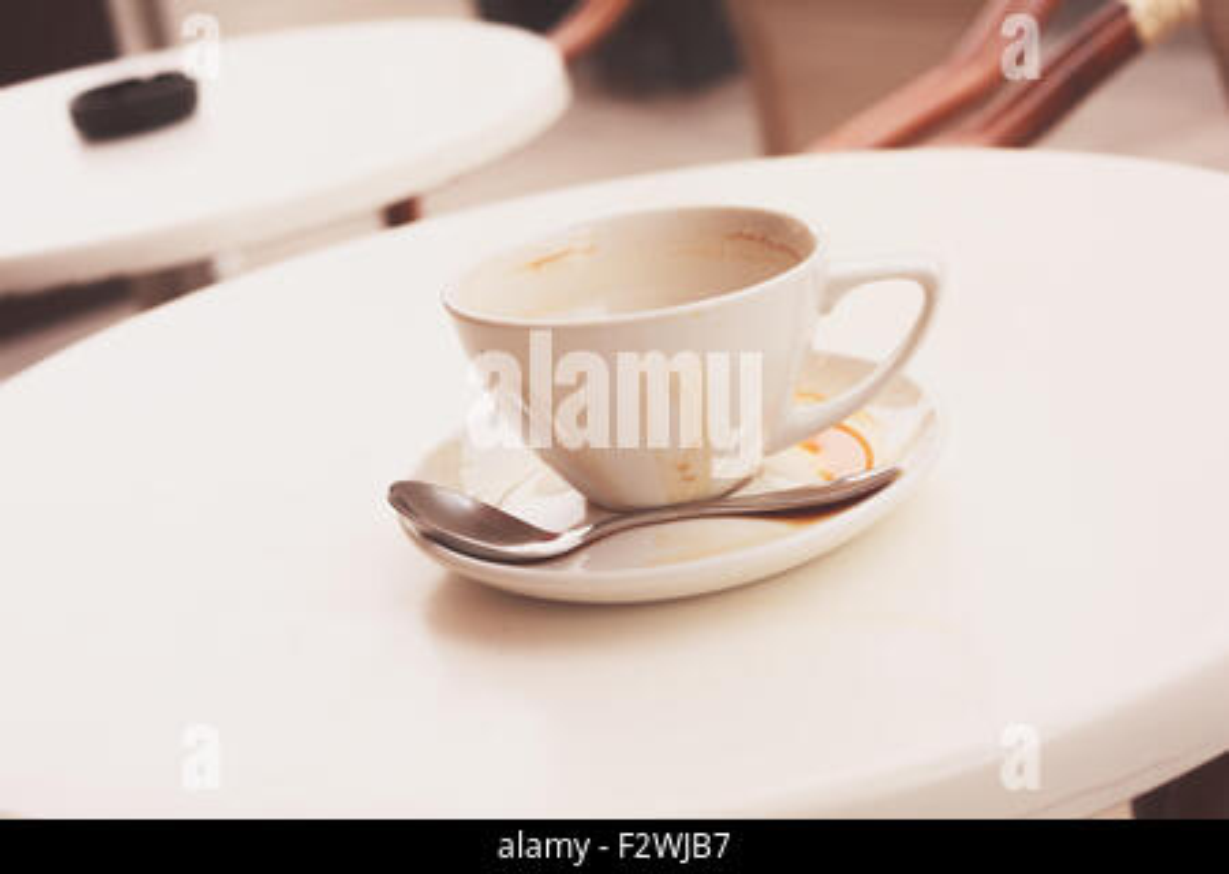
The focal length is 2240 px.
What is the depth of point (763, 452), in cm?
60.4
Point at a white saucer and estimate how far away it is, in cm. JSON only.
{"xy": [697, 536], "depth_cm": 57.7}
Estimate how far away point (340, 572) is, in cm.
60.5
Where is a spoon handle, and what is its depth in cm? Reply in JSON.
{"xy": [755, 503], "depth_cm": 57.9}
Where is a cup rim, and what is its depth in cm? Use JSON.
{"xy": [640, 312], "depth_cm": 61.1}
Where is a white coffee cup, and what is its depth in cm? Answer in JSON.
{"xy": [667, 345], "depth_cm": 56.0}
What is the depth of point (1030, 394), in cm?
64.3
